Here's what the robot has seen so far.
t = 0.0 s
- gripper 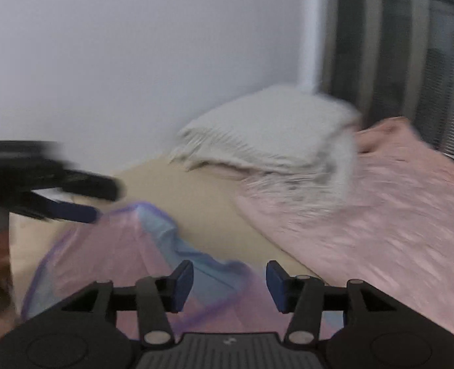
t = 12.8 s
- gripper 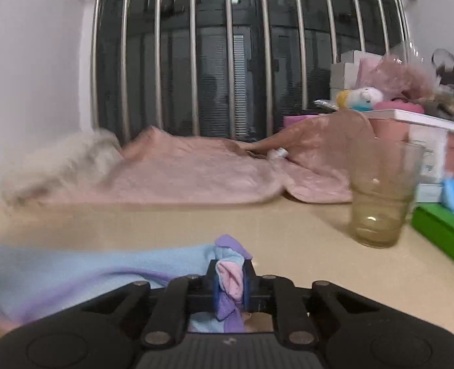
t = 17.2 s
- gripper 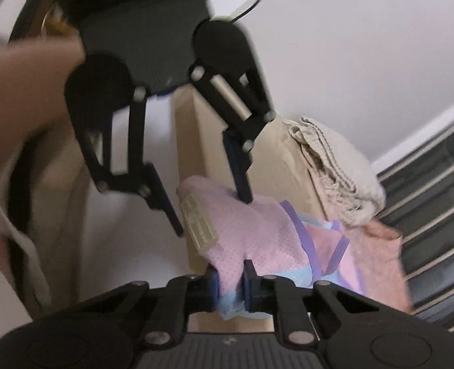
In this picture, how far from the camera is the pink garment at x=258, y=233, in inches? Around 6.1 in.
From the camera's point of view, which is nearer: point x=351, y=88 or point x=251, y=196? Point x=251, y=196 is closest.
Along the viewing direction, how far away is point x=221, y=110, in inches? 6.0 in from the camera.
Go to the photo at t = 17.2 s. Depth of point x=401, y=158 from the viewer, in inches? Estimated at 34.6 in.
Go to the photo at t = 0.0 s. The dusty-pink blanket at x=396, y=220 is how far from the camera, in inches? Somewhere near 12.2 in.
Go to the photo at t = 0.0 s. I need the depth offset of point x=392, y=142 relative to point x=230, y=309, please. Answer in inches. About 12.0 in further away.
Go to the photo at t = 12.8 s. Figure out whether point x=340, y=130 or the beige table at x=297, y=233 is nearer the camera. The beige table at x=297, y=233, it seems.
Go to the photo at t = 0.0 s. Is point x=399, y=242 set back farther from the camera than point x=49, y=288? yep
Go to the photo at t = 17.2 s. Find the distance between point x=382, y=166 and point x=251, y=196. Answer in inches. Around 40.0 in.
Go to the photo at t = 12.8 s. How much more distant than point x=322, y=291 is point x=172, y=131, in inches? About 32.0 in further away.
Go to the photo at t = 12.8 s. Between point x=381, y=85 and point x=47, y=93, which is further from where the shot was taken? Point x=47, y=93 sits farther back.
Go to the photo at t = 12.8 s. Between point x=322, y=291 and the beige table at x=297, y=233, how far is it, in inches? About 7.1 in.
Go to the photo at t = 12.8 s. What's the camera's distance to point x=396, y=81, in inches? About 17.1 in from the camera.
